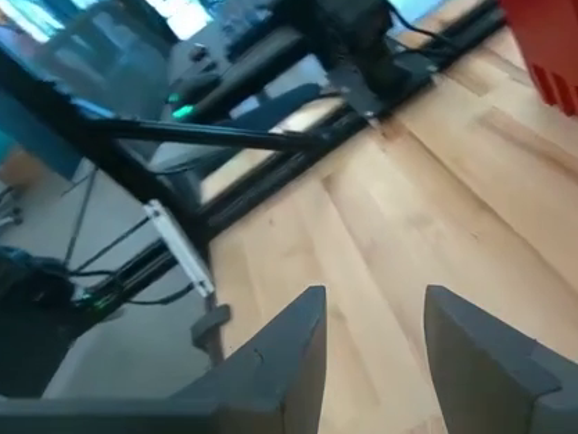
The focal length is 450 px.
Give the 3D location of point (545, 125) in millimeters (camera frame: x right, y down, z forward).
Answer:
(275, -99, 457)

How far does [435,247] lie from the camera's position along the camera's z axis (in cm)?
44.5

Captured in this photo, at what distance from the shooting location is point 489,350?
2.73 inches

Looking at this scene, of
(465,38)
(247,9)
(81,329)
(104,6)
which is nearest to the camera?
(465,38)

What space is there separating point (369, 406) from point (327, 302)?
130 millimetres

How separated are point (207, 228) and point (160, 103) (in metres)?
0.56

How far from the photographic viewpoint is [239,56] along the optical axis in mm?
1001

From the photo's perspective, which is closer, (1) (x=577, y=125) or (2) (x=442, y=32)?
(1) (x=577, y=125)

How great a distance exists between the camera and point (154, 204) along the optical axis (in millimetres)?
656

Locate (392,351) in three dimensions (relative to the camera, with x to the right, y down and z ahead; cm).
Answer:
(9.5, 12.2, 40.0)

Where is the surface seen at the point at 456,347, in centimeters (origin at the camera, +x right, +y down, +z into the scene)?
(3.2, 2.5, 8.2)

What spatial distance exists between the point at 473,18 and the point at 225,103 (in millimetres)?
516

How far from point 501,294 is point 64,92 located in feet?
1.74

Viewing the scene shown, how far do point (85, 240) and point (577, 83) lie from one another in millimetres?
3692

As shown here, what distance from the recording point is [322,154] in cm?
67.4

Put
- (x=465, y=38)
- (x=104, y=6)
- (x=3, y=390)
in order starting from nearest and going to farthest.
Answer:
1. (x=465, y=38)
2. (x=104, y=6)
3. (x=3, y=390)

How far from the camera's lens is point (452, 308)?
0.09 m

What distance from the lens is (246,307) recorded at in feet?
1.86

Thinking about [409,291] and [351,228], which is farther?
[351,228]

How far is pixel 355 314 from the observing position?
454mm

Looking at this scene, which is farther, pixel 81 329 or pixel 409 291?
pixel 81 329

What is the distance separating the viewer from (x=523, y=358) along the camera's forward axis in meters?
0.07

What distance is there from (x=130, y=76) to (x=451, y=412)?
1.60 metres
